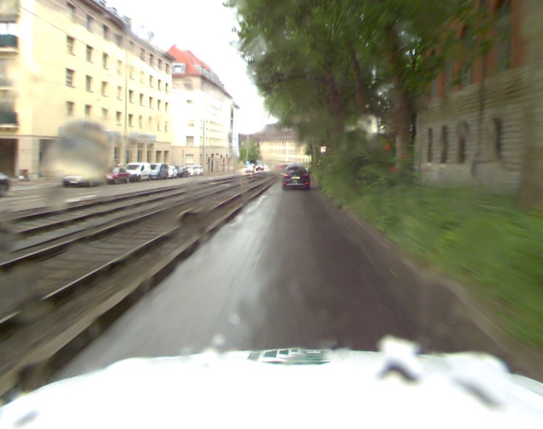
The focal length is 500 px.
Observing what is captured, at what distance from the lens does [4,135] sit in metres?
36.6

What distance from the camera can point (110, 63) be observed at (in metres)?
50.1

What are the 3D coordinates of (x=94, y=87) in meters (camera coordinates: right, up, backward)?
(-16.88, 12.04, -46.51)

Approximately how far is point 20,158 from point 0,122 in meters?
2.90

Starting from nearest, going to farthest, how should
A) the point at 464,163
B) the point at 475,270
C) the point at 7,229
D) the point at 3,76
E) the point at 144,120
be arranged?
the point at 475,270 < the point at 7,229 < the point at 464,163 < the point at 3,76 < the point at 144,120

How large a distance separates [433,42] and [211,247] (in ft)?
23.3

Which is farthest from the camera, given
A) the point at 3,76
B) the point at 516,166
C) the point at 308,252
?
the point at 3,76

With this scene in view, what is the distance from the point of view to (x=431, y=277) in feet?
21.0

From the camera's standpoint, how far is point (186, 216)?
16.0m

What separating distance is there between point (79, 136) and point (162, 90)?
86.6 ft

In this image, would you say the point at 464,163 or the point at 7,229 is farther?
the point at 464,163

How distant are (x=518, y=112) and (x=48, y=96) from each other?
34.6 m

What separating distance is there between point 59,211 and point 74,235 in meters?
5.19

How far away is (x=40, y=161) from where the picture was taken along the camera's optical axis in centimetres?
4023

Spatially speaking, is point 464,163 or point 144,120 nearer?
point 464,163

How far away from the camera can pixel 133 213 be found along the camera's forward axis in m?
15.8

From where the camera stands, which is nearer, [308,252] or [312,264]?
[312,264]

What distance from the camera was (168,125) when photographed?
72691 mm

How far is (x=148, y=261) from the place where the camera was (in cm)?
851

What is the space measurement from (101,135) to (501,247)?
48774 mm

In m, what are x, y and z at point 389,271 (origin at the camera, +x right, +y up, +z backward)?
(1.71, -0.79, -7.29)

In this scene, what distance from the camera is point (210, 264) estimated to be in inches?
312

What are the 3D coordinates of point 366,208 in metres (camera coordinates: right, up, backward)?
(2.54, 0.18, -13.37)
